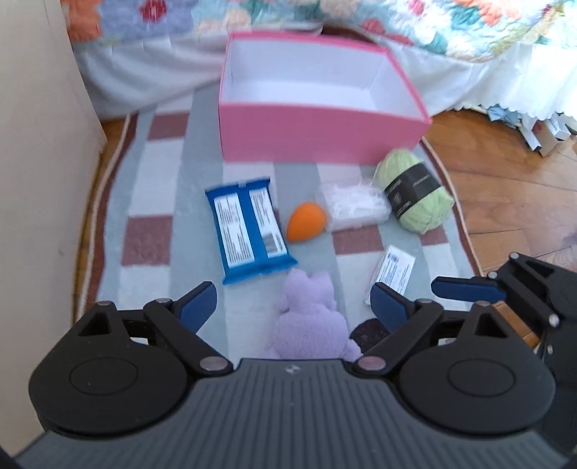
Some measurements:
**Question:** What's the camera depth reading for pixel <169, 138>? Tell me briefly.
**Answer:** 37.2 cm from the camera.

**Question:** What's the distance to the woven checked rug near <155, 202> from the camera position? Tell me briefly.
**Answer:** 31.9 cm from the camera.

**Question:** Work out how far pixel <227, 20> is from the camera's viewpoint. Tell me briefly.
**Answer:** I'd estimate 36.0 cm.

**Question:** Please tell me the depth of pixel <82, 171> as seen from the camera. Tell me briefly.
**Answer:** The depth is 29.1 cm.

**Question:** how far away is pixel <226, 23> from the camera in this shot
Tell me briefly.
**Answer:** Its depth is about 36.4 cm.

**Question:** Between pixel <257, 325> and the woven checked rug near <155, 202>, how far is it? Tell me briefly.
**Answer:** It comes to 20.1 cm.

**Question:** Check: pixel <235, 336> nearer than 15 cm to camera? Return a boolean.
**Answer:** false

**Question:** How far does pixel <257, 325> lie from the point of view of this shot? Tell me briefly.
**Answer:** I'd estimate 27.0 cm.

